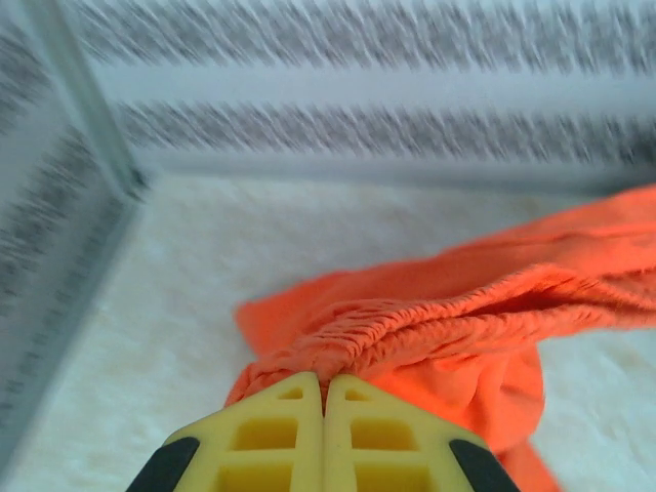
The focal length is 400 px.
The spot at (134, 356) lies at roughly 44.4cm from the camera.
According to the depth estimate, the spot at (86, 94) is 52.8cm from the camera.
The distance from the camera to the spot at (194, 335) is 45.8cm.
